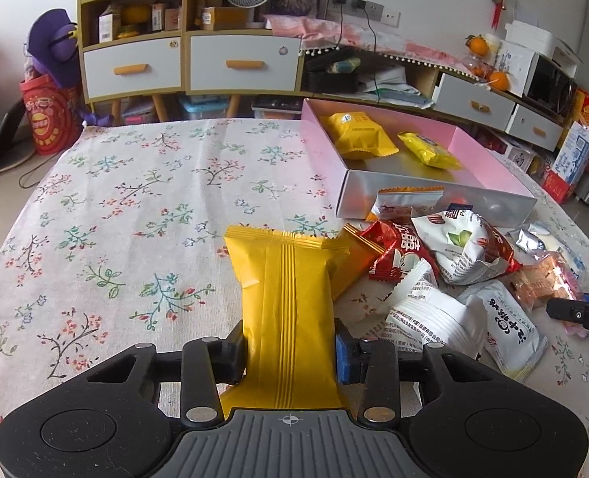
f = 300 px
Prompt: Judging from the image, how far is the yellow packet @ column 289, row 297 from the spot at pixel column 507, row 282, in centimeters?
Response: about 20.9 centimeters

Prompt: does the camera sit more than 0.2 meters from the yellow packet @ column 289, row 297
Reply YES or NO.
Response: NO

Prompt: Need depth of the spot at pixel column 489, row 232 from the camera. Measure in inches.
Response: about 7.5 inches

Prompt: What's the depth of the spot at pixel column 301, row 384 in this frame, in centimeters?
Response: about 10.9 centimeters

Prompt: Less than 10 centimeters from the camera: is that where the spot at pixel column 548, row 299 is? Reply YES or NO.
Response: NO

